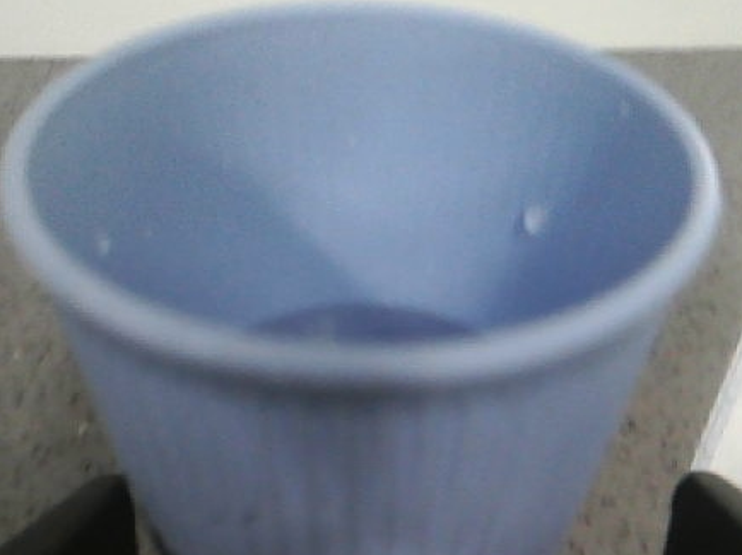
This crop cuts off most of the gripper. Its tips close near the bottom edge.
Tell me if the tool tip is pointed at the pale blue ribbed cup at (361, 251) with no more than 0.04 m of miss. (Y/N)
Y.
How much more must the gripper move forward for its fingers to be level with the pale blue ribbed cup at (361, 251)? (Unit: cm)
Roughly 4.7 cm.
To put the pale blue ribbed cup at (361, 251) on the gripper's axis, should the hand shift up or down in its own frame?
Up.
